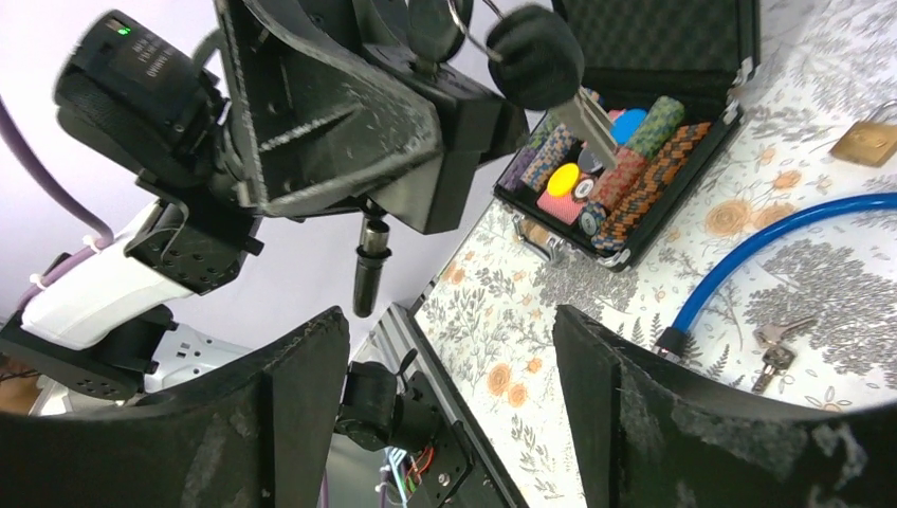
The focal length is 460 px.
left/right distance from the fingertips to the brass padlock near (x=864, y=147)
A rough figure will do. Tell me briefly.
It comes to 32 centimetres to the right.
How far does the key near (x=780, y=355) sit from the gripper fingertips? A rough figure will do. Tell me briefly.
That's about 32 centimetres.
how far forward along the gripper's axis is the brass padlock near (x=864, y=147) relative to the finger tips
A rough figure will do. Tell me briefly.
21 centimetres more.
